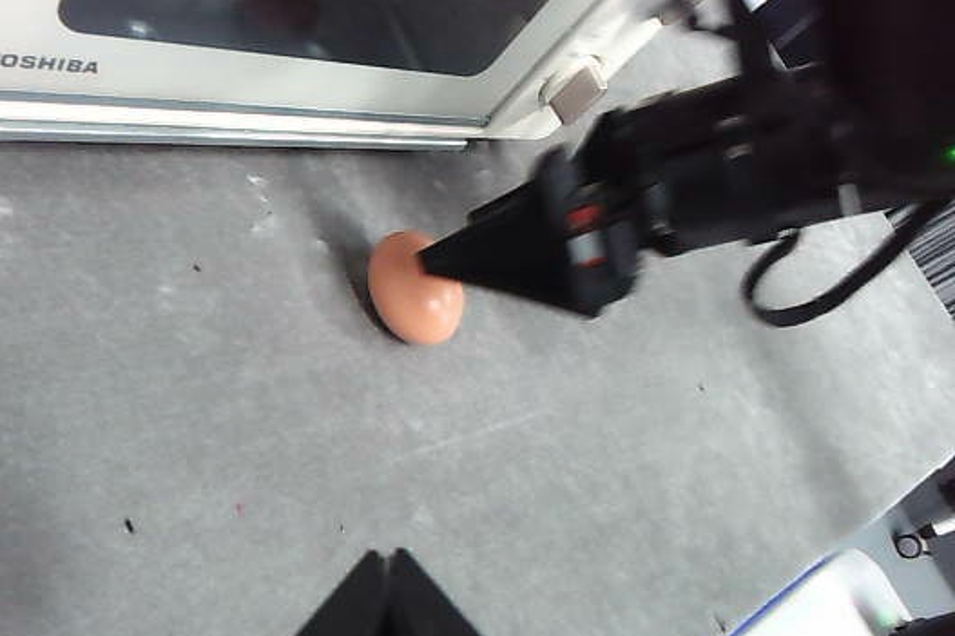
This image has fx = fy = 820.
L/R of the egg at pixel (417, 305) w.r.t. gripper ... Right.
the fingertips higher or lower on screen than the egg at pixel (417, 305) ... Lower.
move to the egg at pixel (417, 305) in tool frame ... 13 mm to the right, 36 mm down, 276 mm forward.
